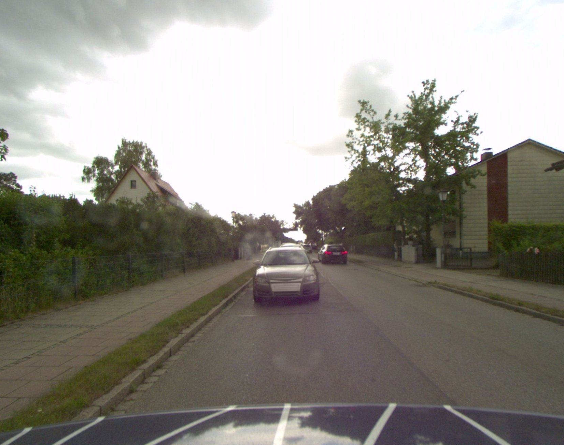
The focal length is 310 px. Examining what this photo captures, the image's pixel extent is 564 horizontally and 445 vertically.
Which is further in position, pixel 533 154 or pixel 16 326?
pixel 533 154

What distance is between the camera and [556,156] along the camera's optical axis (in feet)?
74.4

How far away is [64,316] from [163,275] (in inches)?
233

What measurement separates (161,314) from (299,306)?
131 inches

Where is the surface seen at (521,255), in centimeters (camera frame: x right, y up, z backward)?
(844, -120, -1070)

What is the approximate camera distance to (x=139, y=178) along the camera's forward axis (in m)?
32.1

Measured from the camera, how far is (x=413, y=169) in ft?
68.7

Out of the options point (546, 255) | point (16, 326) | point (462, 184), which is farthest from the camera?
point (462, 184)

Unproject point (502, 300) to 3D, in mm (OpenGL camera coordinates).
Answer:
(5708, -2033, -7764)

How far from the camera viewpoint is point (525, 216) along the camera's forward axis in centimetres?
2253

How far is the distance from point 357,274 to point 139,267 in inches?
396

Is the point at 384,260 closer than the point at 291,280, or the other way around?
the point at 291,280

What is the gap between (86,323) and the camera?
6.19 metres

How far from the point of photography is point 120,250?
31.7 ft

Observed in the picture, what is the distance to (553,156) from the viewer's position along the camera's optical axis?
22.7m

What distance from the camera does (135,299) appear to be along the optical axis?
8.72m

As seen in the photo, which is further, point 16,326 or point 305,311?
point 305,311

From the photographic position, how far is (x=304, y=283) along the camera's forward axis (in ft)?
24.2

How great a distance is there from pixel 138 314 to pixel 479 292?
30.9ft

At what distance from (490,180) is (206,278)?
21552 millimetres

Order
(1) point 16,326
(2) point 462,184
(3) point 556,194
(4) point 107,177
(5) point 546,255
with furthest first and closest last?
(4) point 107,177 > (3) point 556,194 > (2) point 462,184 > (5) point 546,255 > (1) point 16,326

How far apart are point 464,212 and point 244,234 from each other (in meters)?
20.7

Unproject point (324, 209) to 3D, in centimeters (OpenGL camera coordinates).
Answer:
(715, 200, -5249)
